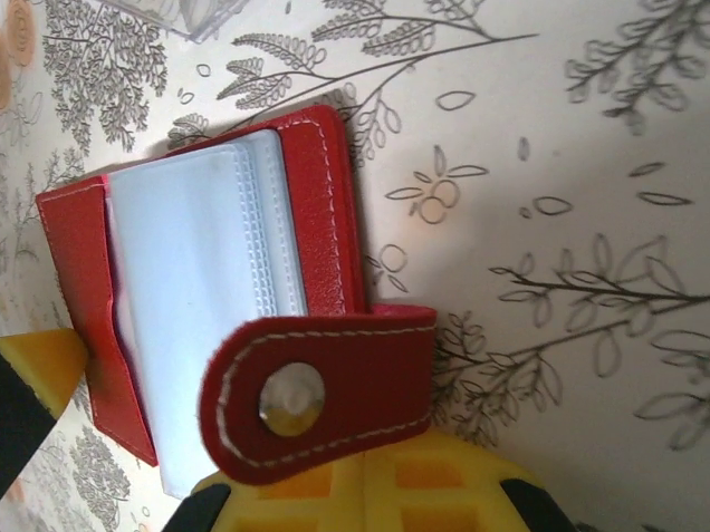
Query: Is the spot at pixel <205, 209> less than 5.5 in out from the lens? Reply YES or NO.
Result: YES
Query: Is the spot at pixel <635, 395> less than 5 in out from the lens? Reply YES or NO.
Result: YES
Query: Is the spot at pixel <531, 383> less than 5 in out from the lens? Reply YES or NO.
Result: YES
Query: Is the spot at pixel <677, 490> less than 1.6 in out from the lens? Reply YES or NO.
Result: NO
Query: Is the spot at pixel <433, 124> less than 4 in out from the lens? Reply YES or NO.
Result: YES
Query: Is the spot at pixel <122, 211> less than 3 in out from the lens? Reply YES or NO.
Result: NO
